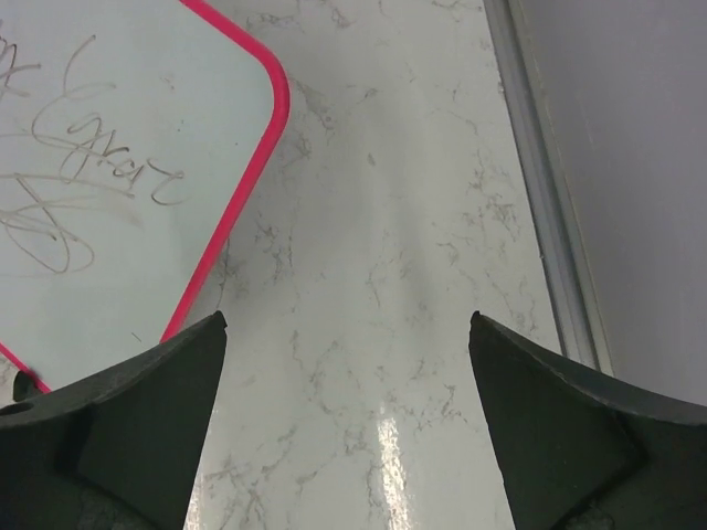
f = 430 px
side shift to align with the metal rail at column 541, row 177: right 0.161 meters
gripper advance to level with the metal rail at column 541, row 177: 0.205 meters
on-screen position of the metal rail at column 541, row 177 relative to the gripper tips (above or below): above
